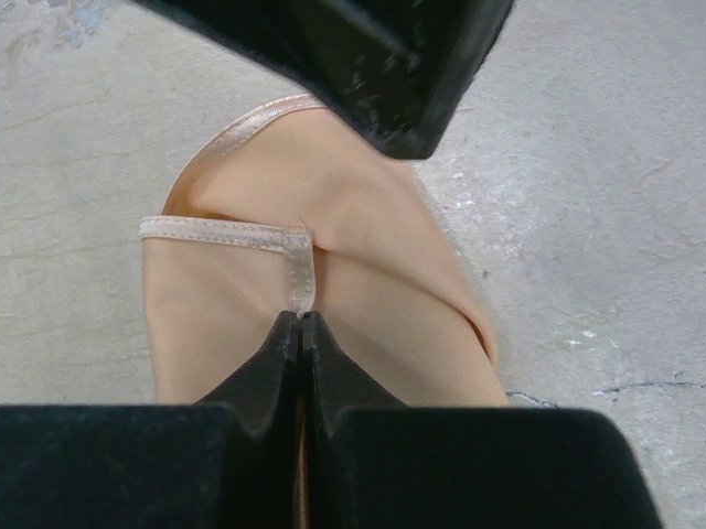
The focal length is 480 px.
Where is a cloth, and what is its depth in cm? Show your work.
Location: (295, 228)
Edges: (143, 248), (452, 252)
Span in pixels = √((452 - 143)² + (252 - 248)²) = 309 px
Actual span ≈ 10.0 cm
Distance from the camera = focal length × actual span / span in pixels = 480 × 10.0 / 309 = 15.5 cm
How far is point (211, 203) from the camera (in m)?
0.160
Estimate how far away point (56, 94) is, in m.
0.210
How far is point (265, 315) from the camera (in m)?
0.148
